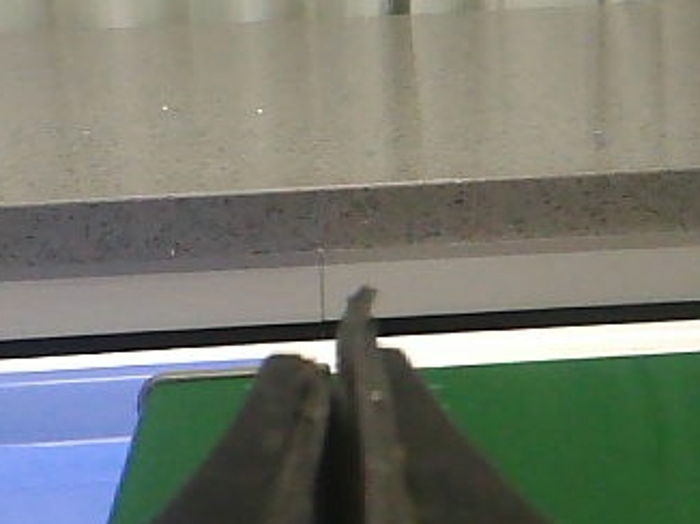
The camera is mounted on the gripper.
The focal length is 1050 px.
In this picture, how far from the camera is the point at (668,449)? Use a full sentence.

The picture puts the point at (668,449) at a depth of 38.3 cm.

Please compare the point at (209,467) and the point at (106,323) and say which is nearer to the camera. Use a full sentence.

Between the point at (209,467) and the point at (106,323), the one closer to the camera is the point at (209,467).

Is the point at (250,325) more in the foreground than the point at (78,3)?

yes

